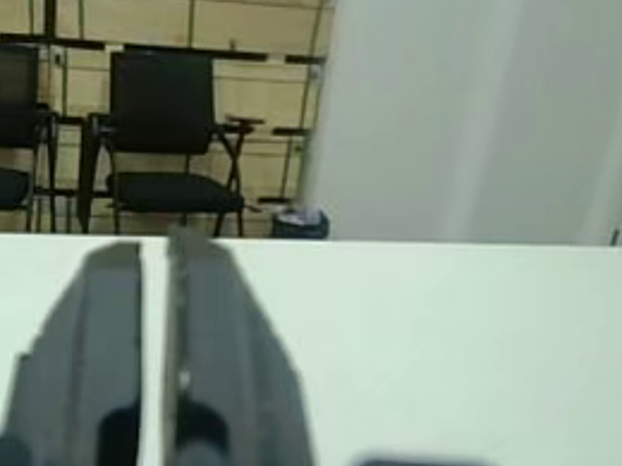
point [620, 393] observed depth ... 45 centimeters
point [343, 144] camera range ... 290 centimeters
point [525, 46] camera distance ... 295 centimeters
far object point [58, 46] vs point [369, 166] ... point [369, 166]
